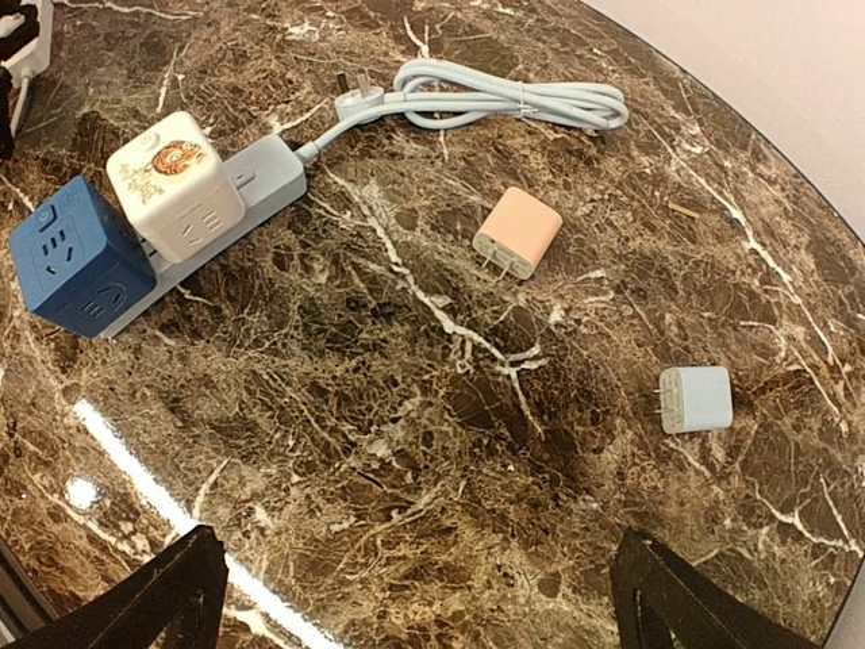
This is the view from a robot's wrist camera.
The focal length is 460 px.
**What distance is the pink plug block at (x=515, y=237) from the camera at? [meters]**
0.271 meters.

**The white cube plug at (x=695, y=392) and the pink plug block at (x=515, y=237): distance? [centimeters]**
15.0 centimeters.

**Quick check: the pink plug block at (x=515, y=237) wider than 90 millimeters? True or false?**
False.

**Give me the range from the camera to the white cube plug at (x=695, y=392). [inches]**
9.9 inches.

